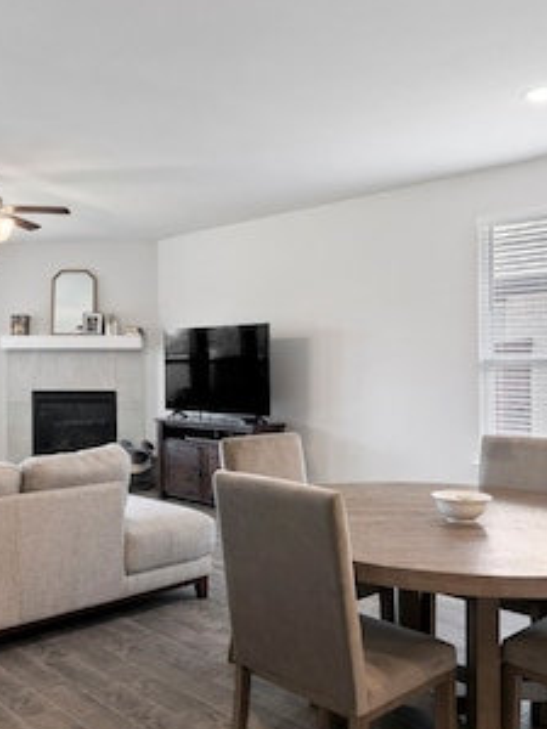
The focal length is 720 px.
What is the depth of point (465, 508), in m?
2.412
